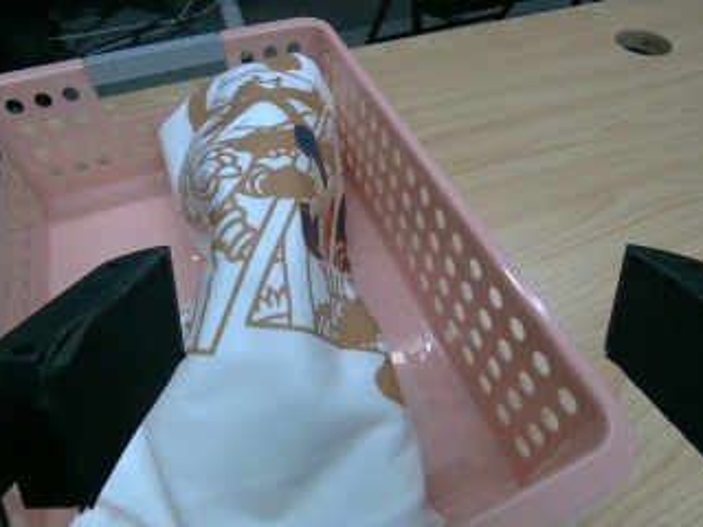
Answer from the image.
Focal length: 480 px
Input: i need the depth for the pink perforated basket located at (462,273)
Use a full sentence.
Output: The depth of the pink perforated basket located at (462,273) is 20.5 cm.
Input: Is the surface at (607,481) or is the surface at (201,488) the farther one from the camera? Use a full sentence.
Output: Measured from the camera, the farther of the surface at (607,481) and the surface at (201,488) is the surface at (201,488).
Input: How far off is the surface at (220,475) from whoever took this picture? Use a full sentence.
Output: The surface at (220,475) has a depth from the camera of 16.3 cm.
